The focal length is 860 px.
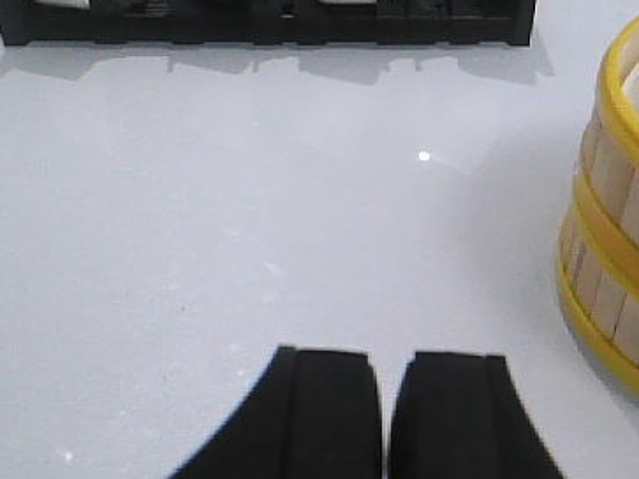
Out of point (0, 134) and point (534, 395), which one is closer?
point (534, 395)

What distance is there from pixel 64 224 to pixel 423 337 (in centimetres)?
22.2

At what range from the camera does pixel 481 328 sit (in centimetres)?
45.0

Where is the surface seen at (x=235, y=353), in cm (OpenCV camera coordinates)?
(-4.2, 5.7, 44.2)

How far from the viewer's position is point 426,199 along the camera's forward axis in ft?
1.74

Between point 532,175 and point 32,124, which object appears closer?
point 532,175

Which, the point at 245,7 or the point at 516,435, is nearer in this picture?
the point at 516,435

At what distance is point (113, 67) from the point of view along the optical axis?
0.65 meters

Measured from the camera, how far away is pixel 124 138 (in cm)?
58.3

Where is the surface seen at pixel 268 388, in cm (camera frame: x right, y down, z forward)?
(-0.6, 1.7, 10.2)

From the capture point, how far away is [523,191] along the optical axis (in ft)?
1.76

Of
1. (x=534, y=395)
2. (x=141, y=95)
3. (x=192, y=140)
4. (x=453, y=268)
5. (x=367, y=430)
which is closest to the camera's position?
(x=367, y=430)

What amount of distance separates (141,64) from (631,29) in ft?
1.24

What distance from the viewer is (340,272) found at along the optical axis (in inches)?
19.06

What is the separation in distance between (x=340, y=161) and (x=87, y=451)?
24.7 centimetres

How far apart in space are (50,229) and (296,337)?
166 millimetres

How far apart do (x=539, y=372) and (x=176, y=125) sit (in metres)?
0.30

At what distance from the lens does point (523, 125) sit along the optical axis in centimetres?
58.9

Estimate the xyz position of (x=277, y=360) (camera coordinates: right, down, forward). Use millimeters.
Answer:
(-5, 15, 111)

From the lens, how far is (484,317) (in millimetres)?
455

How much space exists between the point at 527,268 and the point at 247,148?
20.3 cm

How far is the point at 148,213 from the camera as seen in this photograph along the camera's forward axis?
52.3cm

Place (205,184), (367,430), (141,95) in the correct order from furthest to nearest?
(141,95), (205,184), (367,430)
